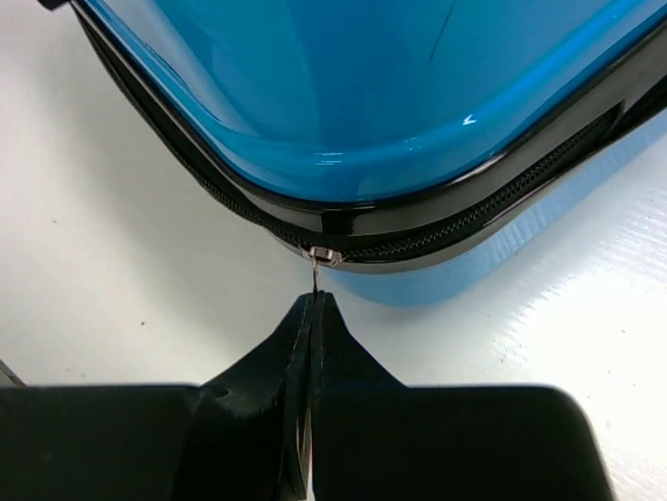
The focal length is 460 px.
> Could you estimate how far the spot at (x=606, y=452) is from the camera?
Approximately 202 millimeters
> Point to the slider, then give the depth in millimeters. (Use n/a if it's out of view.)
(x=322, y=252), 153 millimeters
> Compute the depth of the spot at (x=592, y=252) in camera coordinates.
Approximately 236 millimeters
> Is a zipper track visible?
Yes
